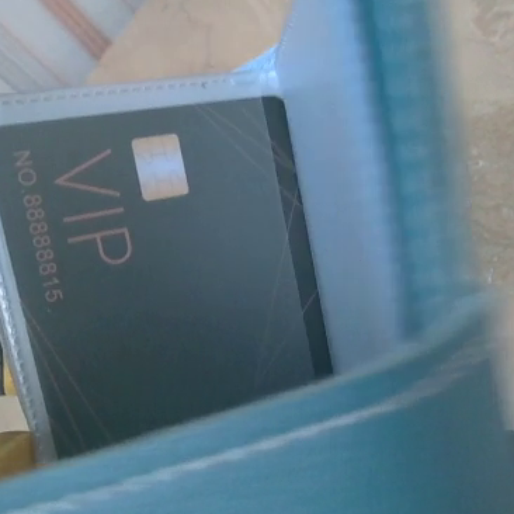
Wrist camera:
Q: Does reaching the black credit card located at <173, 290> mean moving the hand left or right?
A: That's left.
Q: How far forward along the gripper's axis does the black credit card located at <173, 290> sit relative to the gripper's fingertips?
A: Looks like 0.015 m.
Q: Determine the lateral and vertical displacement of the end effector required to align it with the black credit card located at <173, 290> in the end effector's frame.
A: It's 0.017 m to the left and 0.024 m up.
